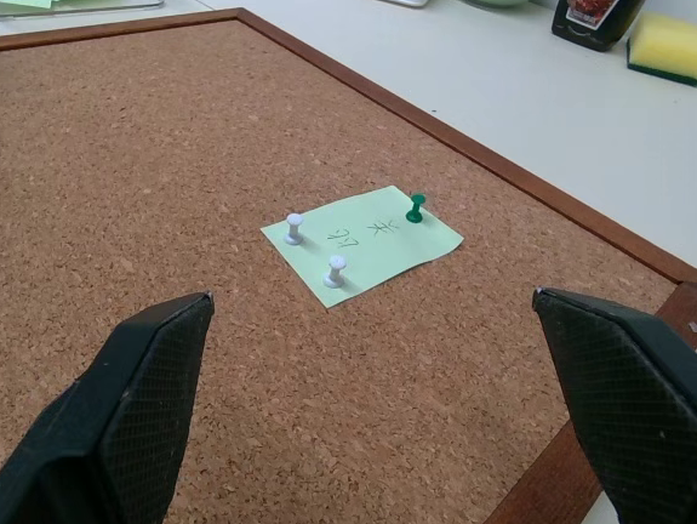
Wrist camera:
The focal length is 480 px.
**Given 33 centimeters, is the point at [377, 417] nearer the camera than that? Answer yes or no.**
yes

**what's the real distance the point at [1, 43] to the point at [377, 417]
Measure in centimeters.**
32.8

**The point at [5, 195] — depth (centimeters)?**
19.1

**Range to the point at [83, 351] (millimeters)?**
146

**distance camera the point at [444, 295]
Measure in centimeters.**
19.0

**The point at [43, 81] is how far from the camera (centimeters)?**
26.2

